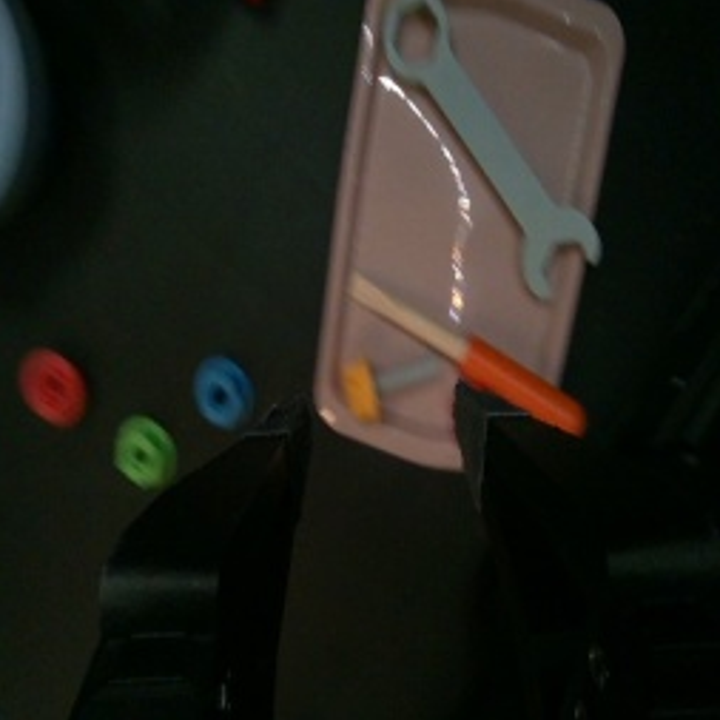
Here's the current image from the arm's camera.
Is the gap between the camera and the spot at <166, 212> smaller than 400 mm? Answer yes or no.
yes
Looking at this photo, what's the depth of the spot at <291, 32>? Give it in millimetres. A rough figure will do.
about 256 mm
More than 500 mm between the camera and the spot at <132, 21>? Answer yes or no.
no
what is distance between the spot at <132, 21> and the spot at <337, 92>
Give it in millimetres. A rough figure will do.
about 120 mm
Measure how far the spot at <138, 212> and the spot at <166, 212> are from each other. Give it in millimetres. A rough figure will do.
about 17 mm
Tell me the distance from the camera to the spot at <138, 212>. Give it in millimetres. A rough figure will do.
about 268 mm
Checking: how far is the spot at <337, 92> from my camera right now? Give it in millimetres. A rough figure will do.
about 260 mm
